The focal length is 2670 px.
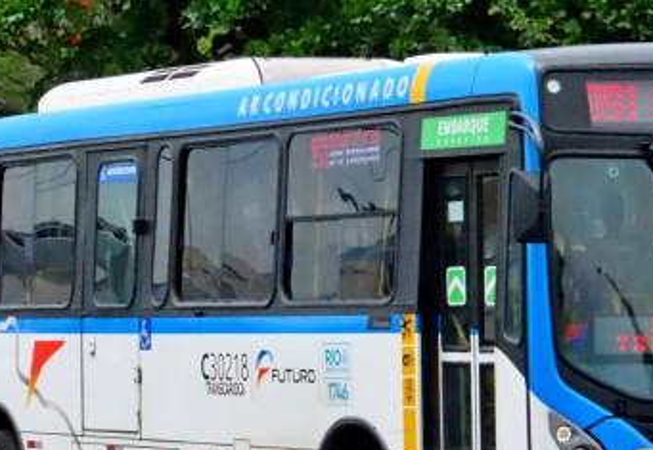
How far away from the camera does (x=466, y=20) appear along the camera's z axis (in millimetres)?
34415

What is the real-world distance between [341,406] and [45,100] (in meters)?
5.00

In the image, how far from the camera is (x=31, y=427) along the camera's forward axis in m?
18.0

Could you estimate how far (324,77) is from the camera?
1530cm

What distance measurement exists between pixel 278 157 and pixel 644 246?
314 centimetres

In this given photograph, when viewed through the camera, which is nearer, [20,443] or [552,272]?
[552,272]

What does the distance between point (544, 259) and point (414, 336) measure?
4.04ft

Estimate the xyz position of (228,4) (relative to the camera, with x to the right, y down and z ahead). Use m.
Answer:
(-1.24, -2.80, 34.07)

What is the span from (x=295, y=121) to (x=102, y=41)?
2125 cm

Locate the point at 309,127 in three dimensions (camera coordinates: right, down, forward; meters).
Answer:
(-0.10, -0.55, 15.21)

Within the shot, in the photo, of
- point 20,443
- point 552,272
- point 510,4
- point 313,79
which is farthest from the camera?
point 510,4

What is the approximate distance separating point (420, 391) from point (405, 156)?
4.25ft

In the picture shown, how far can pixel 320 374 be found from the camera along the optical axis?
14.8 meters

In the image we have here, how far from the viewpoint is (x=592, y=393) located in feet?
41.7

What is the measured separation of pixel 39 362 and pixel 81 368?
634 mm

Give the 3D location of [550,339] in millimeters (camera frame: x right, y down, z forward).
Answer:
(1075, 551, 12811)

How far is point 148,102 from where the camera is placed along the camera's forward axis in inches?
673

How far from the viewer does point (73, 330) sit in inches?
691

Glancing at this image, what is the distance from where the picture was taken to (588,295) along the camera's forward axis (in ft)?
42.4

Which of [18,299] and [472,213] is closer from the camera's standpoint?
[472,213]

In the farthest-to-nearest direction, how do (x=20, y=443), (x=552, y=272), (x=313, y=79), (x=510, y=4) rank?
1. (x=510, y=4)
2. (x=20, y=443)
3. (x=313, y=79)
4. (x=552, y=272)

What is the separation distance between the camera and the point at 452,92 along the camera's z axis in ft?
45.3

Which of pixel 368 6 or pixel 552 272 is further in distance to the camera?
pixel 368 6
